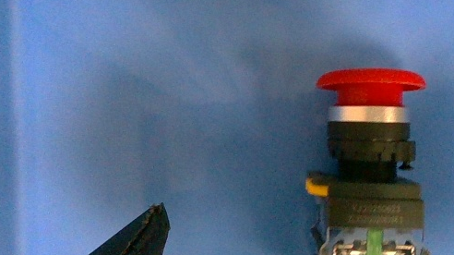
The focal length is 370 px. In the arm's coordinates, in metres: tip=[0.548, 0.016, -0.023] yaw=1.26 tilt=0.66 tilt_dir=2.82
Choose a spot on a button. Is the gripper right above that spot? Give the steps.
Button: pixel (370, 182)
Going straight down, the gripper lands at: (294, 200)
Offset right in the image ≈ 0.023 m
Offset up in the image ≈ 0.008 m
Image right, in the arm's axes = (cos(yaw), sin(yaw)) = (cos(1.26), sin(1.26)) = (0.306, 0.952)
Image up, in the arm's axes = (-sin(yaw), cos(yaw)) = (-0.952, 0.306)
Move = offset right × image right + offset up × image up = 0.023 × (0.306, 0.952) + 0.008 × (-0.952, 0.306) = (-0.001, 0.024) m
New position = tip + move = (0.548, 0.016) + (-0.001, 0.024) = (0.547, 0.040) m
Length of the move = √((-0.001)² + 0.024²) = 0.024 m
Lined up (within 0.02 m)? 0.024 ≥ 0.02, so no
